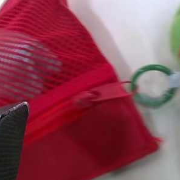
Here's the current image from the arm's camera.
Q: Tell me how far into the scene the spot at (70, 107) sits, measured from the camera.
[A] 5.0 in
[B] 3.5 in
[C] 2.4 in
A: [A] 5.0 in
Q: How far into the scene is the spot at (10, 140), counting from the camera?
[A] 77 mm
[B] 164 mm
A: [A] 77 mm
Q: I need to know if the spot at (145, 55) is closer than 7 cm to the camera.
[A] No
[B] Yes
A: [A] No
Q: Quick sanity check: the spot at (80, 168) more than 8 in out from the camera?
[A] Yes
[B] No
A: [B] No
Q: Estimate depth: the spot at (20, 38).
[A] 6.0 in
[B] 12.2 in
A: [A] 6.0 in
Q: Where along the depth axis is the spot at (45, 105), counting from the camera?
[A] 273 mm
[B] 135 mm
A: [B] 135 mm
